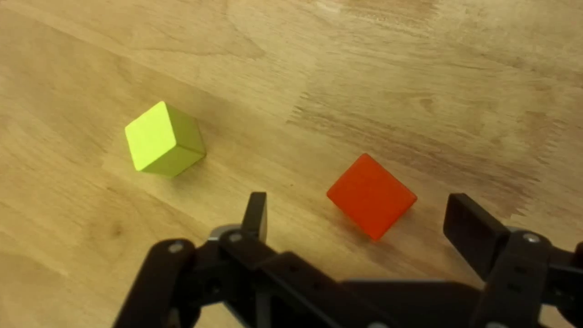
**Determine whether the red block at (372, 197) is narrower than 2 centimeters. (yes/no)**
no

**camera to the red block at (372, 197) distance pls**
15.6 centimeters

